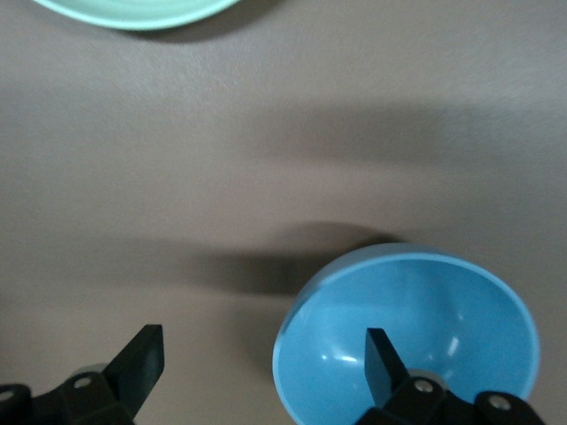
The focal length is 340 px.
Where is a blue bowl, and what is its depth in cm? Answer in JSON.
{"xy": [408, 333], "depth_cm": 21.4}
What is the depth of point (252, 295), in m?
0.226
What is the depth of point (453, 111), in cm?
18.9
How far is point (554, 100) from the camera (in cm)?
18.6
